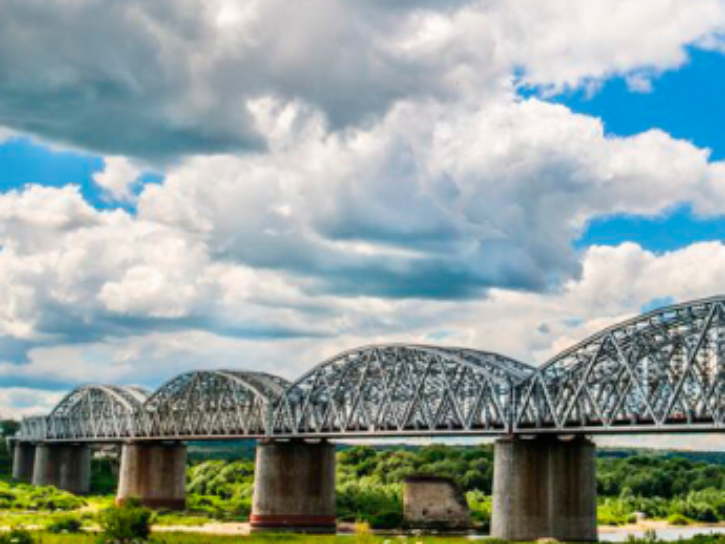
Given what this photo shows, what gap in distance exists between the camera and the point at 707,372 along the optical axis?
78196 millimetres

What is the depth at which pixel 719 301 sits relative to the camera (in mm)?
78108

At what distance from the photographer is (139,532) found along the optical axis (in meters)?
52.9

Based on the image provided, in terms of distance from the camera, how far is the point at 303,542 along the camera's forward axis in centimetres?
6179

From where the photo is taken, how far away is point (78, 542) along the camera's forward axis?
163 feet
